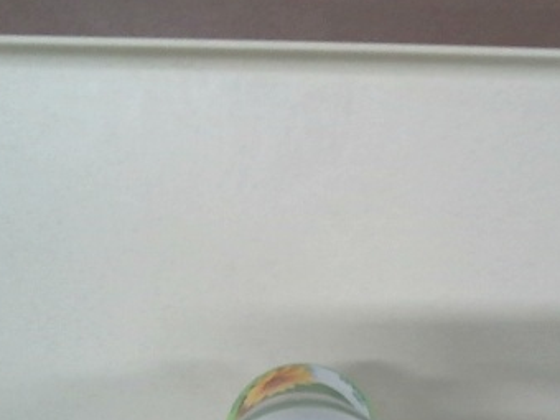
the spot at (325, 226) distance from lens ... 27.3 centimeters.
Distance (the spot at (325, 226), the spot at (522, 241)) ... 8.6 centimeters.
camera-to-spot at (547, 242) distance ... 26.3 centimeters.
